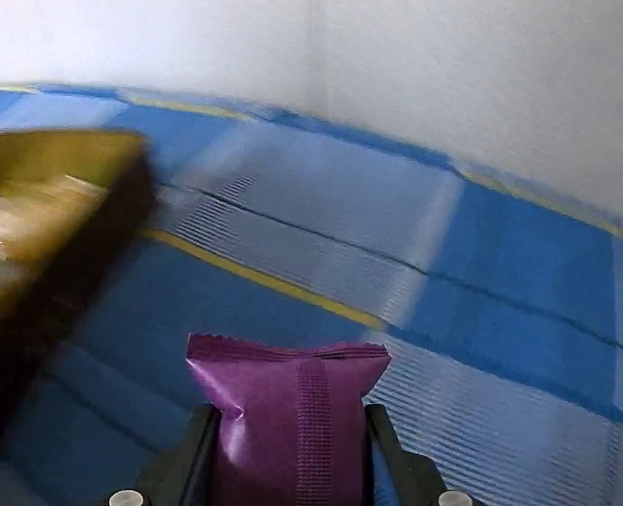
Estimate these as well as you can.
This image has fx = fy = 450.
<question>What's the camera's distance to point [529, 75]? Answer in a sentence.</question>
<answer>Point [529, 75] sits 302 mm from the camera.</answer>
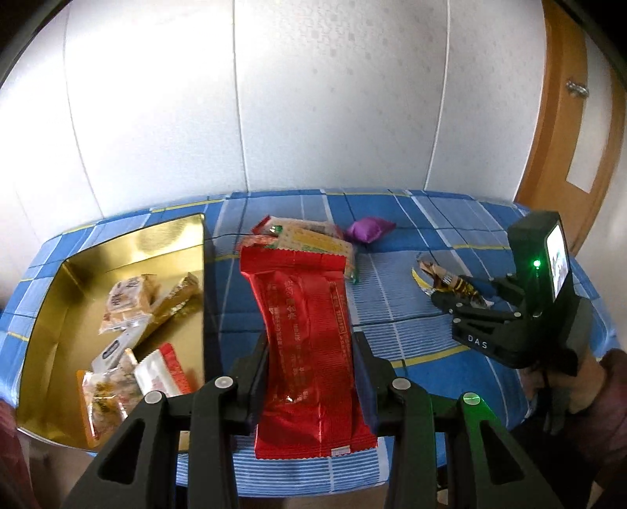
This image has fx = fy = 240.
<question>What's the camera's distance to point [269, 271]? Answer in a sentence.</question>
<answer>Point [269, 271] sits 122 mm from the camera.</answer>
